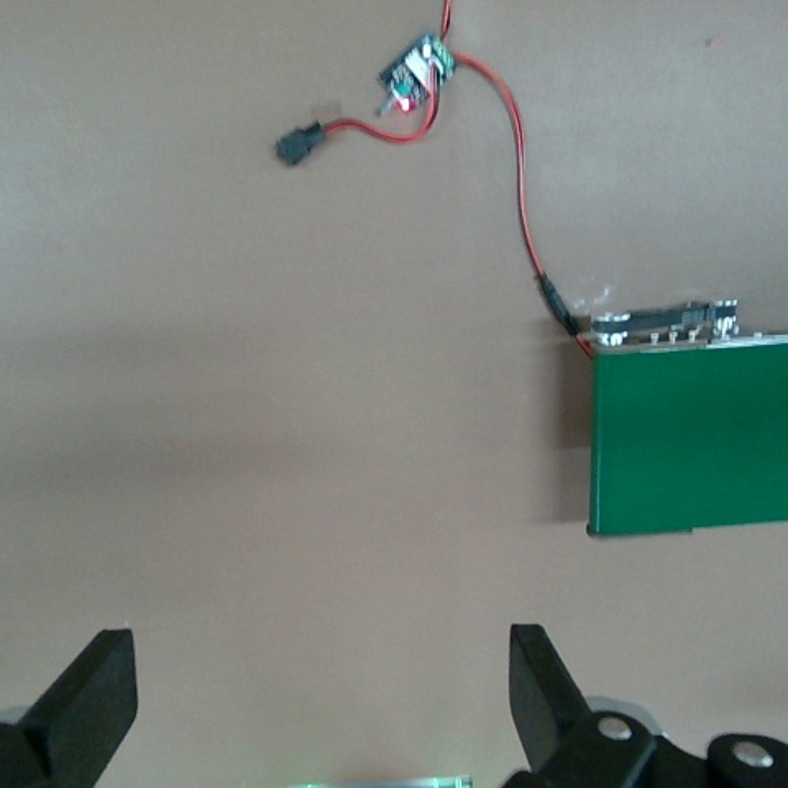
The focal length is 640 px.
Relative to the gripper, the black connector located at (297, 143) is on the left.
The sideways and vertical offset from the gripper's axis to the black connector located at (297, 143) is 4.2 cm left and 22.8 cm up.
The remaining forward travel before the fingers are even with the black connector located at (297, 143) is 33.6 cm.
